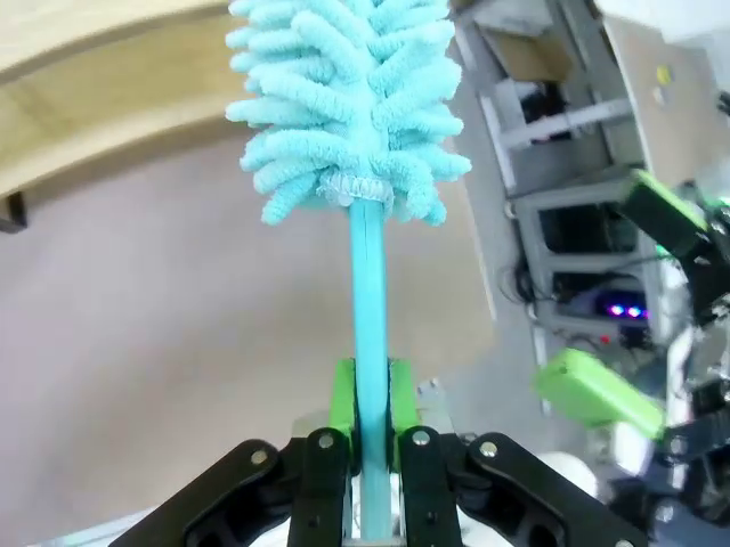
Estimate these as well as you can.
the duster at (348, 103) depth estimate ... 11.6 centimetres.
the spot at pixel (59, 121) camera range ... 25.3 centimetres.
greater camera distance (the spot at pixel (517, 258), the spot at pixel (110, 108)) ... The spot at pixel (517, 258).
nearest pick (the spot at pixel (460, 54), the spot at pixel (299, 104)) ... The spot at pixel (299, 104).
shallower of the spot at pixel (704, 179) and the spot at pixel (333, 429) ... The spot at pixel (333, 429).
